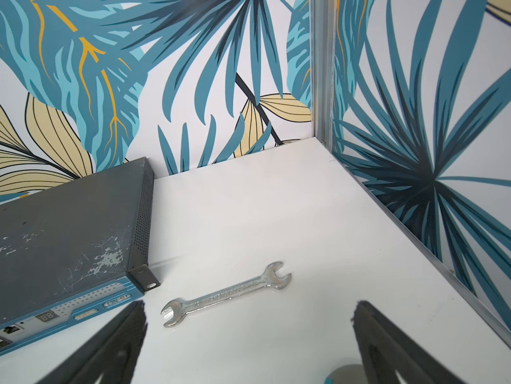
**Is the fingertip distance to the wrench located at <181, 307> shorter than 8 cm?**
No

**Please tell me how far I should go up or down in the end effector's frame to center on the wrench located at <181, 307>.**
Down by 13.2 cm

